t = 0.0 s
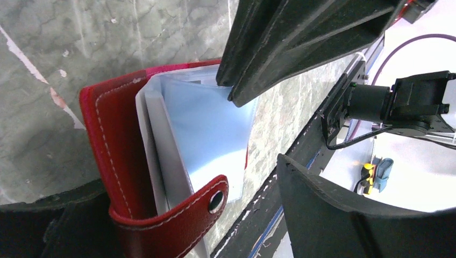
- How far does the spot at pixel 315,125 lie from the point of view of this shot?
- 0.348 m
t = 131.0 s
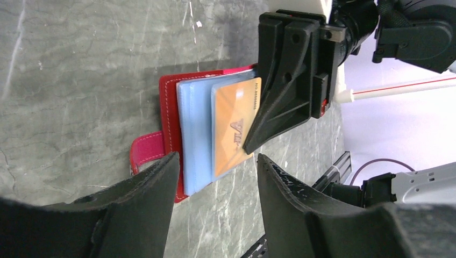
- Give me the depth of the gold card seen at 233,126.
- 0.203 m
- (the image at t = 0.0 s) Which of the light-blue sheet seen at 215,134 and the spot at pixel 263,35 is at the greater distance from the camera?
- The light-blue sheet seen at 215,134
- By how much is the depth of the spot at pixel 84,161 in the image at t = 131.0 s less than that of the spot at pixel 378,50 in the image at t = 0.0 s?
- 0.411 m
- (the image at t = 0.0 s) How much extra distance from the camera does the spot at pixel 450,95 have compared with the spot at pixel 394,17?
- 0.195 m
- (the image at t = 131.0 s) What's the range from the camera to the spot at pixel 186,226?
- 0.204 m
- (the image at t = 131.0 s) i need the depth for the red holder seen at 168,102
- 0.169 m
